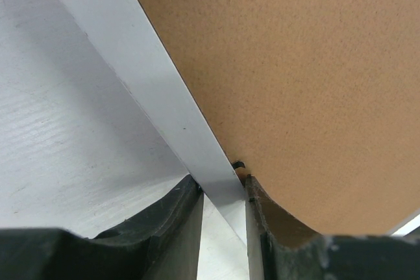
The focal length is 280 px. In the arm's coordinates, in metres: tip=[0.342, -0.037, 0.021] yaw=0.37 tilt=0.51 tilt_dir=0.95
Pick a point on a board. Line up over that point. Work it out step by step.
Board: at (347, 87)
Going straight down, the gripper lands at: (221, 180)
Error right in the image ≈ 0.070 m
Error up in the image ≈ 0.043 m
Image right, in the arm's axes = (cos(yaw), sin(yaw)) = (cos(0.37), sin(0.37)) = (0.932, 0.362)
Image up, in the arm's axes = (-sin(yaw), cos(yaw)) = (-0.362, 0.932)
Move = error right * image right + error up * image up = 0.070 * (0.932, 0.362) + 0.043 * (-0.362, 0.932) = (0.050, 0.065) m
New position = tip + move = (0.342, -0.037) + (0.050, 0.065) = (0.392, 0.028) m
Distance to move = sqrt(0.050^2 + 0.065^2) = 0.082 m
Lined up before the move (within 0.02 m)? 0.082 >= 0.02, so no
